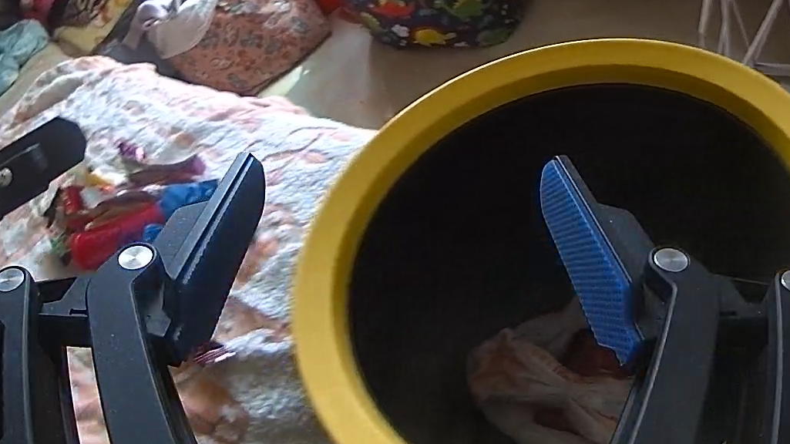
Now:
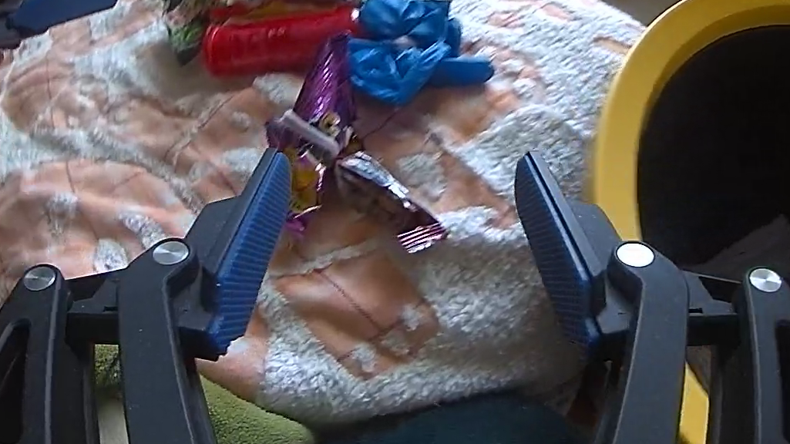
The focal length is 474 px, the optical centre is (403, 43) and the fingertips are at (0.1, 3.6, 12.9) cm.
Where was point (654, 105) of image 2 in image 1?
[366, 223]
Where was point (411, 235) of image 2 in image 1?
[203, 357]
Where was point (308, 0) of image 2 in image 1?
[131, 200]
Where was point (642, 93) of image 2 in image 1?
[341, 222]
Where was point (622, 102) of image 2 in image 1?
[320, 235]
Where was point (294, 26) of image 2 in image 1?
[124, 224]
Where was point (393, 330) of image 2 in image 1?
[220, 424]
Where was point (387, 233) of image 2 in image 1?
[196, 359]
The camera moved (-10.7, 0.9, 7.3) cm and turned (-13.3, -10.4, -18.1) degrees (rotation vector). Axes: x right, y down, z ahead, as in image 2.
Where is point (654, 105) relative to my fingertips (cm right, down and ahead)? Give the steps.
Match in image 1: (366, 223)
Lens distortion: too large to triangulate
Estimated depth ≈ 18.7 cm
Right of the camera ≈ 11.1 cm
Down from the camera ≈ 2.7 cm
From the fingertips = (right, down, depth) - fingertips = (11.1, 2.7, 18.7) - (0.1, 3.6, 12.9) = (11.0, -0.9, 5.8) cm
Between the fingers? no
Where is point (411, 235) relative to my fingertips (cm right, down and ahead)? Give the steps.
Match in image 1: (203, 357)
Lens distortion: too large to triangulate
Estimated depth ≈ 16.7 cm
Right of the camera ≈ 0.3 cm
Down from the camera ≈ 7.2 cm
From the fingertips = (right, down, depth) - fingertips = (0.3, 7.2, 16.7) - (0.1, 3.6, 12.9) = (0.2, 3.6, 3.8) cm
Between the fingers? no
